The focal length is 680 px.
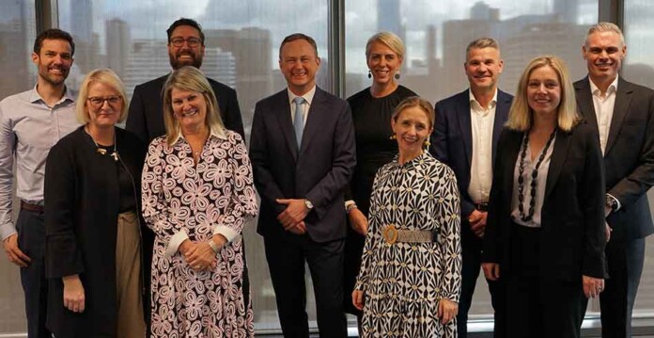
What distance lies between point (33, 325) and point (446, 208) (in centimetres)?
192

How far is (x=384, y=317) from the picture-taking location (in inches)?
107

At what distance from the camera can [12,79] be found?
4020 mm

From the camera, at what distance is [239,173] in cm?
273

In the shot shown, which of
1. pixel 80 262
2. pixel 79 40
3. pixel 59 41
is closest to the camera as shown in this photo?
pixel 80 262

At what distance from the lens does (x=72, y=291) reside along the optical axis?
2627 mm

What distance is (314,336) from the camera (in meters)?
4.24

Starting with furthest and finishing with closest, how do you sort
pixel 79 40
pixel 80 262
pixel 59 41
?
pixel 79 40
pixel 59 41
pixel 80 262

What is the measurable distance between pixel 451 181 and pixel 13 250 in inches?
77.0

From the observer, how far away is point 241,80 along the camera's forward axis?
166 inches

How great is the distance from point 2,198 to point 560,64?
2.52 meters

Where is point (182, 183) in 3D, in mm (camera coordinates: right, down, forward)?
(-561, 55, 2641)

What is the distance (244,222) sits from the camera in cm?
276

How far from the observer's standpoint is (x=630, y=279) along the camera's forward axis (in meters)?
3.02

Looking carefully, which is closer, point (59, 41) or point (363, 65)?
point (59, 41)

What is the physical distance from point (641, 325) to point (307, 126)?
2676 millimetres

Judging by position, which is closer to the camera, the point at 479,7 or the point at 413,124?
the point at 413,124

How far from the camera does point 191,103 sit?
2693mm

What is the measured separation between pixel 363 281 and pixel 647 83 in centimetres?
259

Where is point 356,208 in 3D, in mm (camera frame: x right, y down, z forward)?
(142, 189, 3246)

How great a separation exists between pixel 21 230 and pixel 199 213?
38.7 inches

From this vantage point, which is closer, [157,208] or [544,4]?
[157,208]

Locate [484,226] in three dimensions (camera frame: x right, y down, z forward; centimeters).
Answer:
(72, 26, 309)
